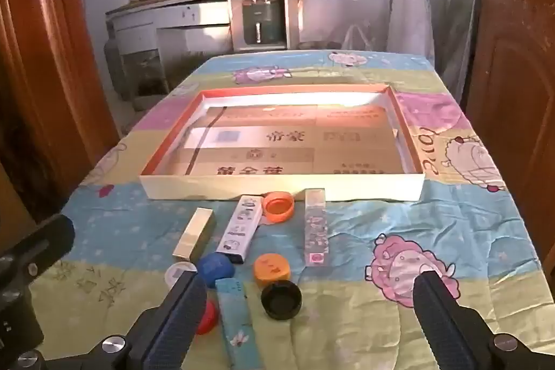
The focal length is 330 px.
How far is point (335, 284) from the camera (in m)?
0.256
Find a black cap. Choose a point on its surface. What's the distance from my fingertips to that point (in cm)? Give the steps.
Where the fingertips would meet: pixel (315, 278), depth ≈ 12.9 cm
Black cap: pixel (280, 298), depth ≈ 24.2 cm
Forward = object depth - fingertip depth = 24.2 - 12.9 = 11.3 cm
Right of the fingertips ≈ -2.5 cm
Down from the fingertips ≈ 4.8 cm
Distance = √(forward² + right² + down²) = √(11.3² + (-2.5)² + 4.8²) = 12.5 cm
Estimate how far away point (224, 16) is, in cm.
166.9
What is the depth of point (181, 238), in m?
0.300
